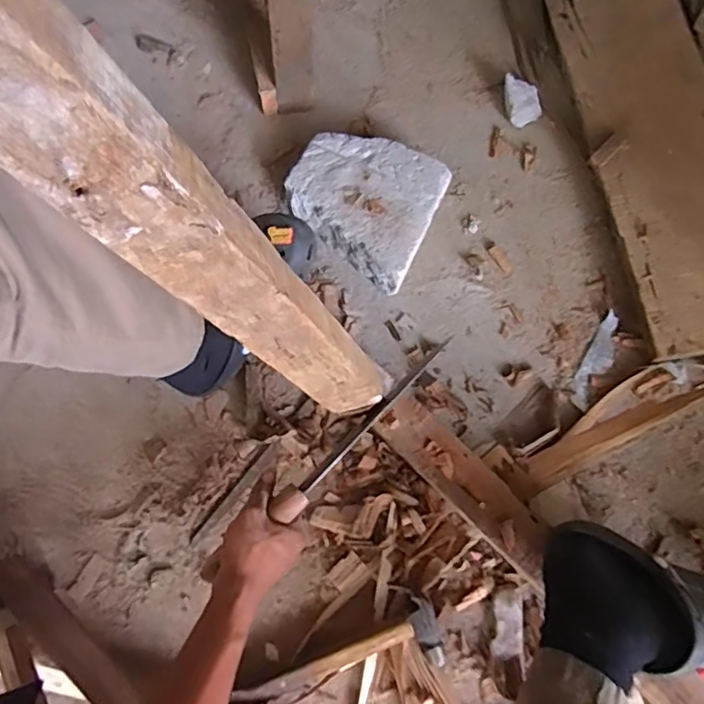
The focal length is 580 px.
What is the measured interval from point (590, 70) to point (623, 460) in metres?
0.58

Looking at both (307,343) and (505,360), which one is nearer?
(307,343)

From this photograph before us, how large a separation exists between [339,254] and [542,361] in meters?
0.31

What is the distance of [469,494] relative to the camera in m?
0.68

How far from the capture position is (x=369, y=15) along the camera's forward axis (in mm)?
922

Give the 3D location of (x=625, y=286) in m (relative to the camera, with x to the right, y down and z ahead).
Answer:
(0.376, -0.093, 0.804)

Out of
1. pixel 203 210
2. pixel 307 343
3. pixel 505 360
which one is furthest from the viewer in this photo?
pixel 505 360

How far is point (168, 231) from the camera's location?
31.0 cm

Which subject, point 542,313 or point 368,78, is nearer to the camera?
point 542,313

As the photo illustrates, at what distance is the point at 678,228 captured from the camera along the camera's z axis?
2.576ft

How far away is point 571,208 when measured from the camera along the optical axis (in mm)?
839

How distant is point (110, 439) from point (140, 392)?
0.231 feet

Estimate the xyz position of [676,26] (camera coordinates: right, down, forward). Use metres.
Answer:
(0.498, -0.501, 0.865)

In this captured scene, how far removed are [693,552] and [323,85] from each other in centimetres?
80.8

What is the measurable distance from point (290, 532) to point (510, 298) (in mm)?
432

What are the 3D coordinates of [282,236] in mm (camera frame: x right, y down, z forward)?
(-82, -138, 669)

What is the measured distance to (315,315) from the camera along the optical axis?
17.82 inches

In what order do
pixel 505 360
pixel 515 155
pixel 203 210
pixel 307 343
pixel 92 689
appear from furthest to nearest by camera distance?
pixel 515 155, pixel 505 360, pixel 92 689, pixel 307 343, pixel 203 210

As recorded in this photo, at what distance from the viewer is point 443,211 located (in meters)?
0.82

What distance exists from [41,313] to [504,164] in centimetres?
68.2

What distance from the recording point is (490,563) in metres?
0.71

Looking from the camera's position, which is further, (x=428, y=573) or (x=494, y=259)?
(x=494, y=259)

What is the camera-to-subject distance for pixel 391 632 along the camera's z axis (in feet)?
2.19
